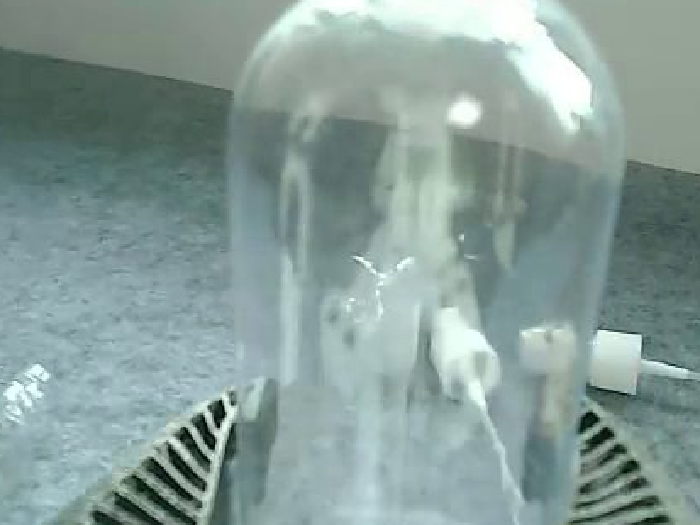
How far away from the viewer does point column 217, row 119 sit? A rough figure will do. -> approximately 523 millimetres
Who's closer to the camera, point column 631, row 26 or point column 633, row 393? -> point column 633, row 393
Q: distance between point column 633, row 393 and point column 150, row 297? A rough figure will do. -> approximately 214 millimetres
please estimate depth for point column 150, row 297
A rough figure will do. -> approximately 356 millimetres
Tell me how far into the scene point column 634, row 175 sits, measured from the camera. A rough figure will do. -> approximately 447 millimetres
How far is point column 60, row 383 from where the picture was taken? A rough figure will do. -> approximately 309 millimetres
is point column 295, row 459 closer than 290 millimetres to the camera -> yep
